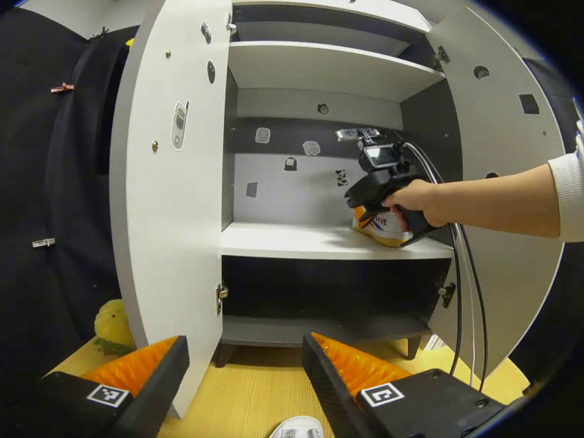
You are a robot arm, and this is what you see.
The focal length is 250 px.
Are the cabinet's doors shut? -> No, the cabinet's doors are open.
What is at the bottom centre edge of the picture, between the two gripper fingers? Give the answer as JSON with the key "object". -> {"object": "the tip of a white shoe"}
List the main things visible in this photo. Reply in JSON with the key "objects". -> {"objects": ["white cabinet with open doors", "hand holding a black device", "colorful bag or package", "black cables", "yellow plush toy", "black curtain", "gripper fingers with orange pads", "white shoe"]}
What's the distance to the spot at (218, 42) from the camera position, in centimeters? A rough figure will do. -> ~27 cm
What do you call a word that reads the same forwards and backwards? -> A palindrome
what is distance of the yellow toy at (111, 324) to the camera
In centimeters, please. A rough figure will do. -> ~41 cm
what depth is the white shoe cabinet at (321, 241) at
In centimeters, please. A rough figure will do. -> ~47 cm
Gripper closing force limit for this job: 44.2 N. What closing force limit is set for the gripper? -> The gripper's closing force limit is 44.2 N.
